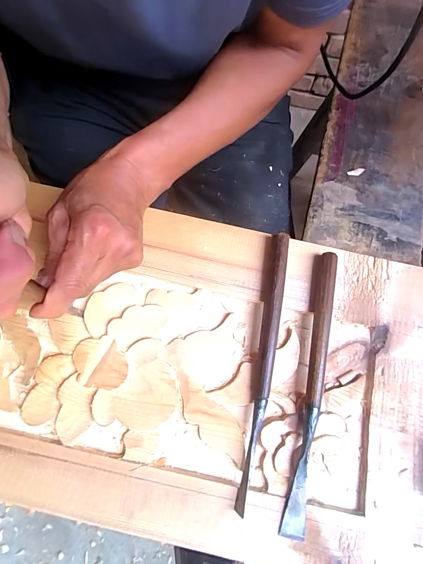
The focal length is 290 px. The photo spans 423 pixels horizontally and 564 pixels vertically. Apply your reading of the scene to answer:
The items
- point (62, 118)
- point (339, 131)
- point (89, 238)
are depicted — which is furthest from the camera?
point (339, 131)

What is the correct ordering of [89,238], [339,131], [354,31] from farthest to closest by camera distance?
[354,31]
[339,131]
[89,238]

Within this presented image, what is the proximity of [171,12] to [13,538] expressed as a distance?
3.465ft

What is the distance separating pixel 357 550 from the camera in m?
0.249

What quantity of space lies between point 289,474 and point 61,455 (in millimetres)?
203

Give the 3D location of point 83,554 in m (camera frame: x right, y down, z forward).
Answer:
(-0.307, 0.652, 0.703)

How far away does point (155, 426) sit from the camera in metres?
0.270

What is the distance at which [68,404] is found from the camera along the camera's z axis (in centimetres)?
27.3

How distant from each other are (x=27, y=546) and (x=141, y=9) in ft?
3.425

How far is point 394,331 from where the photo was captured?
0.982 ft

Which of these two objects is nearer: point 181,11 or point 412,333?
point 181,11

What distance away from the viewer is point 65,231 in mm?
240

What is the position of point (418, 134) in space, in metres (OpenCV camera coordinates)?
(0.300, -0.214, 0.426)

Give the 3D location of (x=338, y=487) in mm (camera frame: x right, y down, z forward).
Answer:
(116, 187, 267)

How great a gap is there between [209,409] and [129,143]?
0.260 m

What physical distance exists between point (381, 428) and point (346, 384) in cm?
4.7

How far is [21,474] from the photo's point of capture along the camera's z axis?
254mm

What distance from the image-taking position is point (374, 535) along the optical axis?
25.2 centimetres

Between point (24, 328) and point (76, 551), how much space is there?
74.3 centimetres

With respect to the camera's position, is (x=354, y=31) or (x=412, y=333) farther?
(x=354, y=31)

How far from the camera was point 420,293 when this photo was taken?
310 millimetres

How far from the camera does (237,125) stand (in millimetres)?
321

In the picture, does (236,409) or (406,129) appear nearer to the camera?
(236,409)
